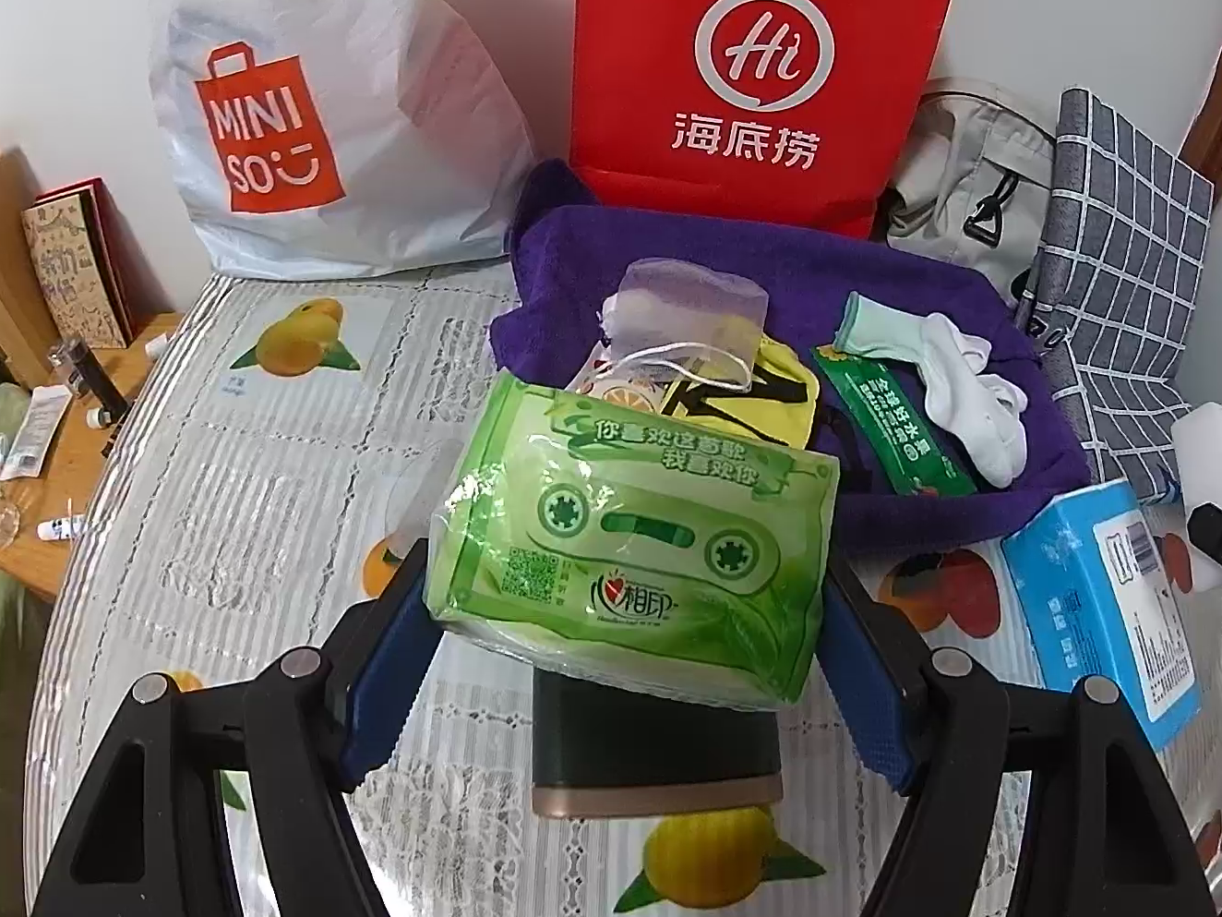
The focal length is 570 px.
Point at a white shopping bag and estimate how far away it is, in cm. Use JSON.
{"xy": [339, 123], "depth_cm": 23.0}
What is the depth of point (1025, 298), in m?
0.360
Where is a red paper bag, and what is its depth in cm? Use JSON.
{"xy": [760, 15], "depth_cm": 26.7}
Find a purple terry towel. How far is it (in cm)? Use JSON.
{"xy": [575, 248], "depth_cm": 33.9}
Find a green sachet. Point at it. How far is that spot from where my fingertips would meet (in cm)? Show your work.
Where the fingertips would meet: pixel (624, 549), depth: about 13.1 cm
Green sachet: pixel (611, 544), depth: about 9.9 cm
Ahead = object depth - fingertip depth = 9.9 - 13.1 = -3.2 cm
Right of the fingertips: about -0.2 cm
Down from the fingertips: about -0.9 cm
Total distance = sqrt(ahead^2 + right^2 + down^2) = sqrt((-3.2)^2 + (-0.2)^2 + (-0.9)^2) = 3.3 cm
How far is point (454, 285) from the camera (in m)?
0.348
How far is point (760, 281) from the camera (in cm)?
36.8
